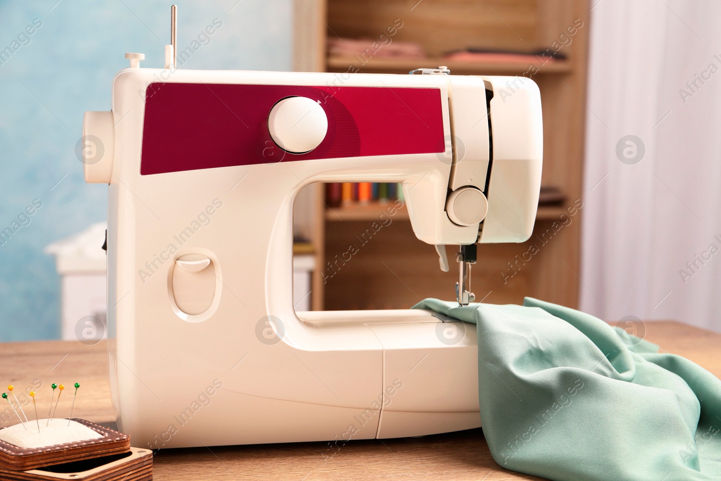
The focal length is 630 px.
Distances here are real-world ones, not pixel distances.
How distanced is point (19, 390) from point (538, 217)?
2122 millimetres

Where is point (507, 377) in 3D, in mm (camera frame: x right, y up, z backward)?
(195, -182, -833)

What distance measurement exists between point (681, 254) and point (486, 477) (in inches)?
77.8

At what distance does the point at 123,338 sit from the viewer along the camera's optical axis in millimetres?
830

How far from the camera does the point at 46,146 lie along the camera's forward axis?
8.80 feet

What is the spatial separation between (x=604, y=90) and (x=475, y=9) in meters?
0.67

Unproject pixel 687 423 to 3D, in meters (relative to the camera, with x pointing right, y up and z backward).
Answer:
(0.43, -0.24, -0.83)

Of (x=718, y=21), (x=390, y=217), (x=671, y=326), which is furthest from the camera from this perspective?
(x=390, y=217)

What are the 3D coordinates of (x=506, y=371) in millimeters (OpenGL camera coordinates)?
(195, -174, -834)

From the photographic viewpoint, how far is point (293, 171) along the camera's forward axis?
87 cm

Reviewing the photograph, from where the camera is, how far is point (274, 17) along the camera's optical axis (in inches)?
110

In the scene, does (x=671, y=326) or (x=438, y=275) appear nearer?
(x=671, y=326)

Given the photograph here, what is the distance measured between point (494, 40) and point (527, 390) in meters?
2.34

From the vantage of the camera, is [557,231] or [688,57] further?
[557,231]

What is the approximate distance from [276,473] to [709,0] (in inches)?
89.0

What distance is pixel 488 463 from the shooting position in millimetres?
798

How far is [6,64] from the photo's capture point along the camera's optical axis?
8.65 feet

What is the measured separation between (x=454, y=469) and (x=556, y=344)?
24 cm

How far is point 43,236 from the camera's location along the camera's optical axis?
108 inches

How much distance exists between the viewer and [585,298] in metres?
2.70

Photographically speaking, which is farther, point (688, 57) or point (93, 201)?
point (93, 201)

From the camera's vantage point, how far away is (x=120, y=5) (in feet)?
8.77

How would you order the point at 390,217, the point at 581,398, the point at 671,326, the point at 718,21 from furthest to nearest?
1. the point at 390,217
2. the point at 718,21
3. the point at 671,326
4. the point at 581,398
